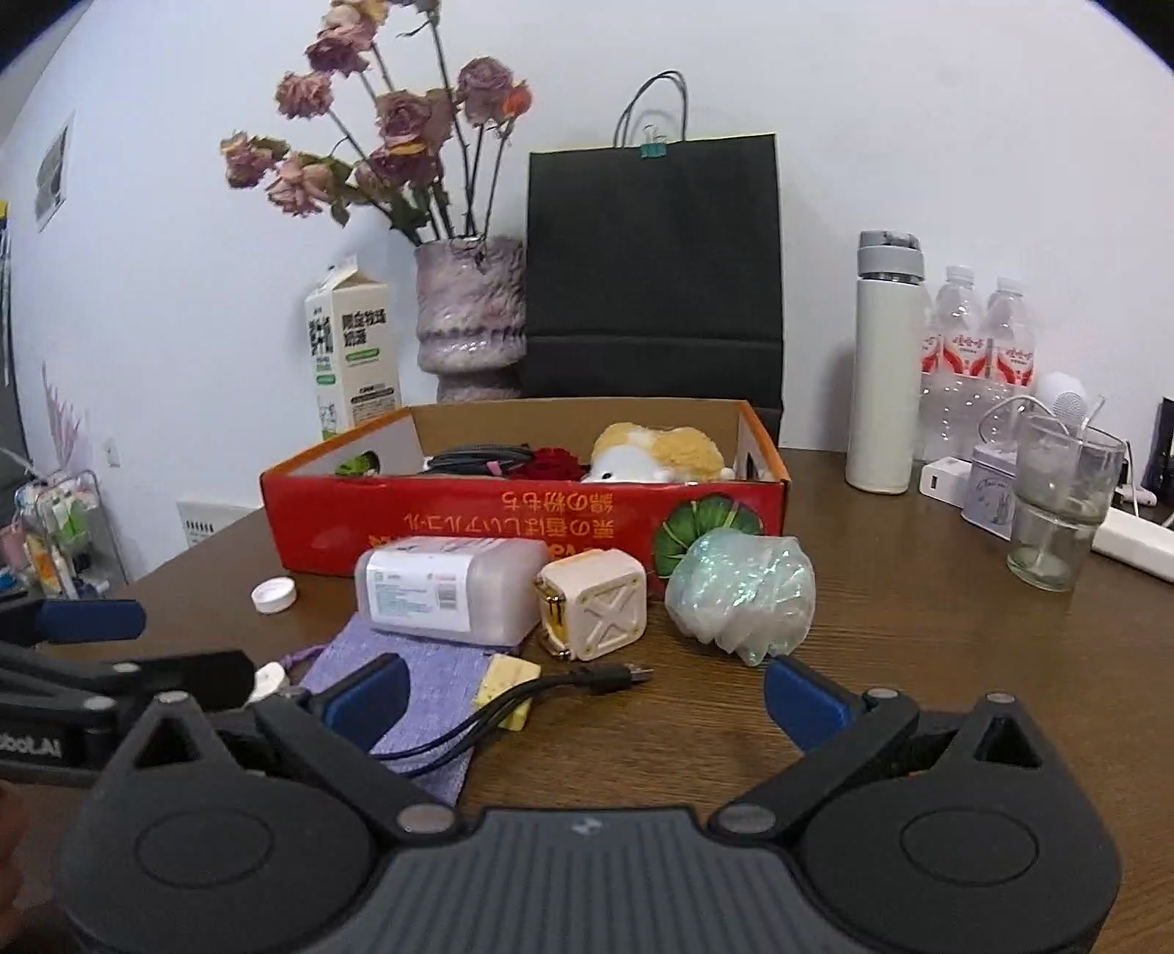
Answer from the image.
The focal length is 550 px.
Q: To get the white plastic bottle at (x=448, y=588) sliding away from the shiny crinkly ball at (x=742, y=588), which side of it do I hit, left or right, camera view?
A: right
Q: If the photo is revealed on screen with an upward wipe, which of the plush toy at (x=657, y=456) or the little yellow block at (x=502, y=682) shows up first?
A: the little yellow block
